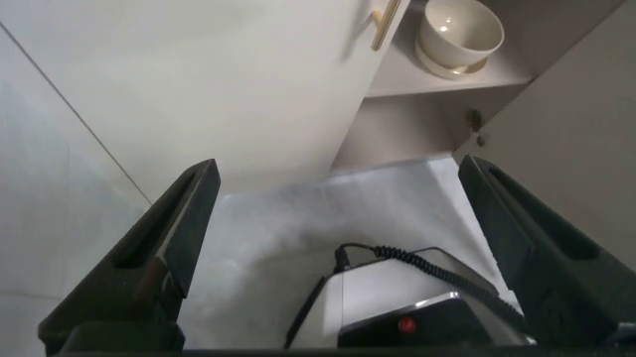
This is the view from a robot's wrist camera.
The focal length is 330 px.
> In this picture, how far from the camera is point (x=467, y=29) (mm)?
It's roughly 638 millimetres from the lens.
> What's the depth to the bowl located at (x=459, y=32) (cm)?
It's 64.3 centimetres away.
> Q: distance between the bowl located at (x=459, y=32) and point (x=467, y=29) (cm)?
That's roughly 1.5 centimetres.
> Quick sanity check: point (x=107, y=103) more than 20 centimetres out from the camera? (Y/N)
Y.
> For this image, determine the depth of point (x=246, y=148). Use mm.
Roughly 560 millimetres from the viewpoint.
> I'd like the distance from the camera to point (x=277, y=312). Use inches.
29.7 inches or so.
